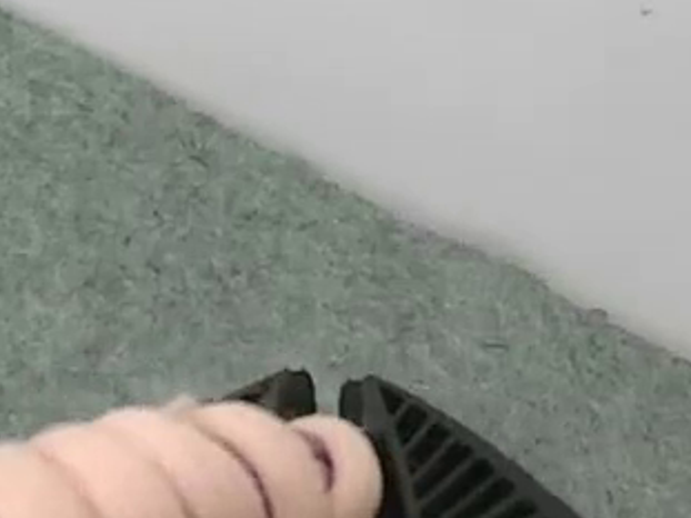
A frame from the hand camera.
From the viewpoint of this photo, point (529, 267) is 40.6 centimetres away.
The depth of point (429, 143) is 39.2 centimetres.
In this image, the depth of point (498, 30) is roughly 34.3 centimetres.
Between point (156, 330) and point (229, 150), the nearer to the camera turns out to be point (156, 330).
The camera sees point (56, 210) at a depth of 34.0 centimetres.
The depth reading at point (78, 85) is 37.2 centimetres.
